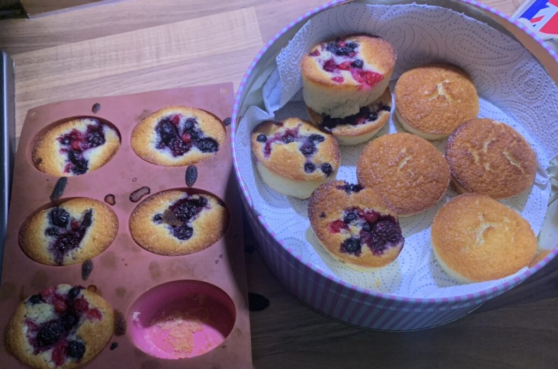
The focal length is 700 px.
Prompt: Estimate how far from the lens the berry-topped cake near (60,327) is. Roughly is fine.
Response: 455 mm

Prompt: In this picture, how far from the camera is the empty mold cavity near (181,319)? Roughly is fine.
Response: 475 mm

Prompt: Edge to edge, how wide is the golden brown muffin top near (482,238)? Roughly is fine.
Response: 67 mm

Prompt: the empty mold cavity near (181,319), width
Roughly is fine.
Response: 72 mm

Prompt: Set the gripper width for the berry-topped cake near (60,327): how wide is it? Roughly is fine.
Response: 71 mm

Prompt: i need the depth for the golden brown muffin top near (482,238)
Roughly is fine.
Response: 443 mm

